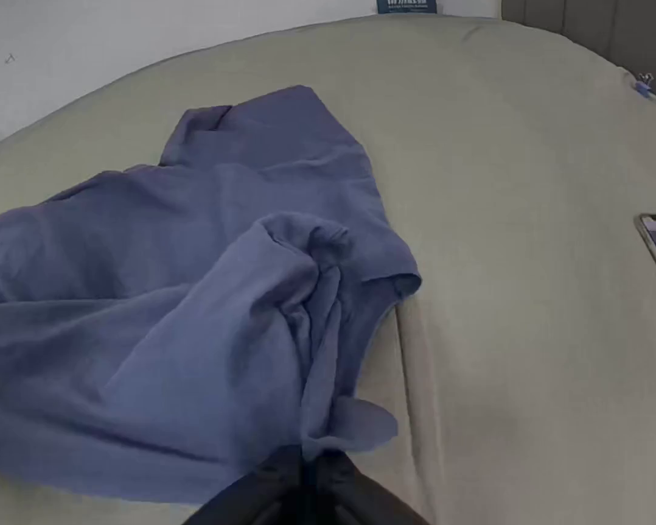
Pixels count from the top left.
I need the actual distance from the spot at x=205, y=46 to the spot at x=182, y=98, not the on-screen one.
A) 72.9 centimeters
B) 104.8 centimeters
C) 50.7 centimeters
=> C
Which one is more in the foreground, the spot at x=341, y=181 or the spot at x=205, y=46?
A) the spot at x=205, y=46
B) the spot at x=341, y=181
=> B
If you measured straight from the spot at x=521, y=496 to the spot at x=341, y=181 with a ruler, what would you get?
A) 42.5 centimeters
B) 24.0 centimeters
=> B
How far off is the spot at x=182, y=98 from whoever took this picture?
A) 92.5 centimeters
B) 51.5 centimeters
C) 28.7 centimeters
=> B
Would you say the spot at x=521, y=496 sits under 7 centimeters away from the camera?
A) No
B) Yes
=> A
Please determine whether the spot at x=179, y=218 is closer to the camera than the spot at x=87, y=517.
A) No
B) Yes
=> A
How much distance separates the camera from the spot at x=509, y=162?
A) 122.1 centimeters
B) 27.8 centimeters
C) 255.9 centimeters
D) 58.2 centimeters
=> B
